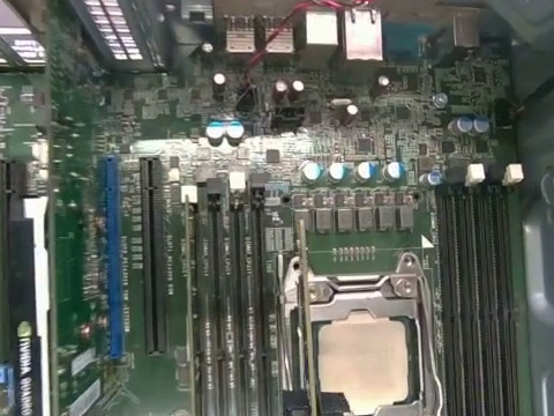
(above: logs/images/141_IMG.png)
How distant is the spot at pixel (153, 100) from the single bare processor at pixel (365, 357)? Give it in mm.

about 159 mm

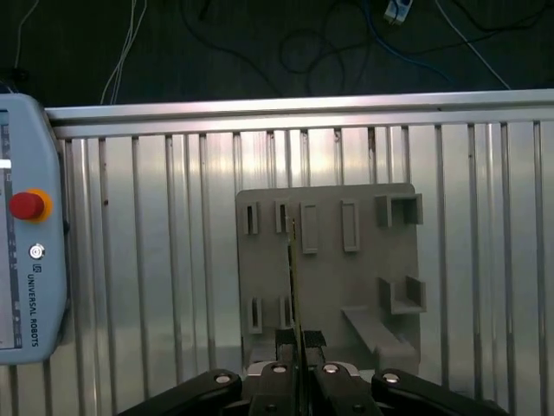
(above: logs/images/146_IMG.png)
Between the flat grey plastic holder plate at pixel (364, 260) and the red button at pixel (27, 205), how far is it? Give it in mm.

about 366 mm

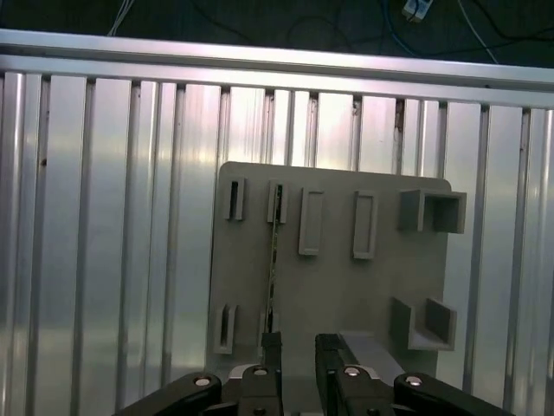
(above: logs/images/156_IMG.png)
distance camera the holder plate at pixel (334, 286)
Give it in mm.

about 302 mm

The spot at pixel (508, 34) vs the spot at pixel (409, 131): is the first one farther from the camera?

yep

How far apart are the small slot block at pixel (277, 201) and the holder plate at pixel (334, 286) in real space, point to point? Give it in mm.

about 91 mm

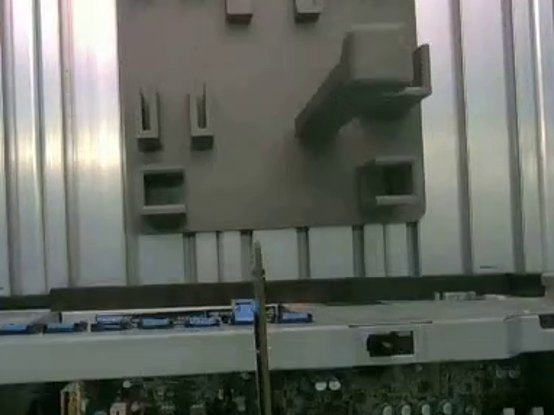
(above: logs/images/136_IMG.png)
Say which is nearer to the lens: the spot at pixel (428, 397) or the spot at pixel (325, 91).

the spot at pixel (325, 91)

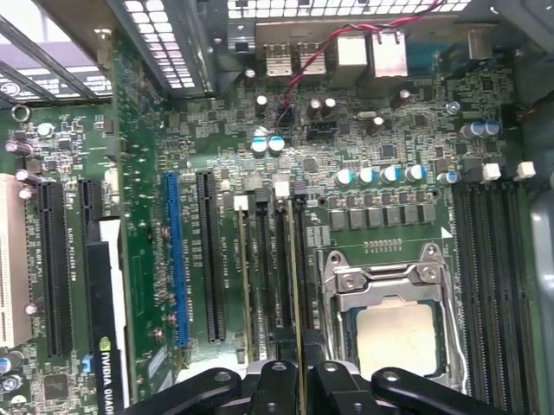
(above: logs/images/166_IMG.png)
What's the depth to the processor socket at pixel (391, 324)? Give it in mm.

about 185 mm

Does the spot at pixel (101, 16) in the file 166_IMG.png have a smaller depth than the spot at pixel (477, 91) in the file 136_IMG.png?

yep

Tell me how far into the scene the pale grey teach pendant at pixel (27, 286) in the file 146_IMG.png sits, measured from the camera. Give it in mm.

about 369 mm

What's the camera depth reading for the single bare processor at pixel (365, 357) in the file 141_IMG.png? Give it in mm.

about 212 mm

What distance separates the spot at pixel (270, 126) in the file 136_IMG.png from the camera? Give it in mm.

about 403 mm

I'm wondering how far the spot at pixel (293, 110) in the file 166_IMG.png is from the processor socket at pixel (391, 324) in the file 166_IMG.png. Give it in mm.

about 126 mm

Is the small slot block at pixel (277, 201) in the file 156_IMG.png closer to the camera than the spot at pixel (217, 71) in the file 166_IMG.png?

nope

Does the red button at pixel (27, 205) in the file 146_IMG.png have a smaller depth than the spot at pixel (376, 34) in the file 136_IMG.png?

nope

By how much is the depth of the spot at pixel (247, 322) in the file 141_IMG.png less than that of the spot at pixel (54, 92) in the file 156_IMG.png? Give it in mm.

86 mm

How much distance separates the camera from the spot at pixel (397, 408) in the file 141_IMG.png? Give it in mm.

about 212 mm

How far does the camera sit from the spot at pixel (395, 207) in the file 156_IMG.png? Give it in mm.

about 303 mm

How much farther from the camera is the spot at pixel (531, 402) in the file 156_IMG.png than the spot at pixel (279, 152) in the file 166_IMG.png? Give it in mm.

127 mm

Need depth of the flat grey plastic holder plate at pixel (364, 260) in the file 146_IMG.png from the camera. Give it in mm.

about 397 mm

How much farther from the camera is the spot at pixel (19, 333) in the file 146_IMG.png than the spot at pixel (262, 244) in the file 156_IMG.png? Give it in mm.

74 mm

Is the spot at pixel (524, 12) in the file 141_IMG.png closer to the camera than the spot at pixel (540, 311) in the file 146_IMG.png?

yep

